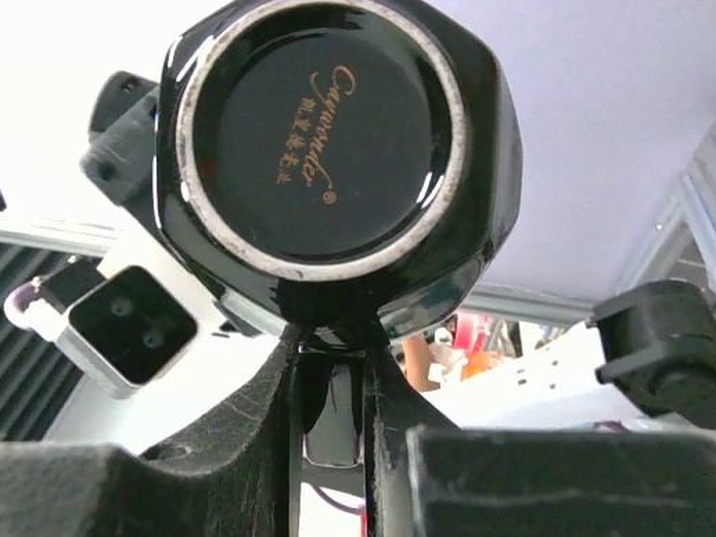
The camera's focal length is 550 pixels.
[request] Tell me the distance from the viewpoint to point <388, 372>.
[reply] 11.1 centimetres
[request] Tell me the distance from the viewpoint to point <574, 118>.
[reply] 58.0 centimetres
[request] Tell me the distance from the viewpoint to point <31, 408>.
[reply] 373.9 centimetres
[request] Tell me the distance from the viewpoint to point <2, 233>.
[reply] 76.3 centimetres
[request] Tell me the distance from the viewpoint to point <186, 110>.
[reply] 10.1 centimetres
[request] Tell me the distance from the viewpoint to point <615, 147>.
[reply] 59.5 centimetres
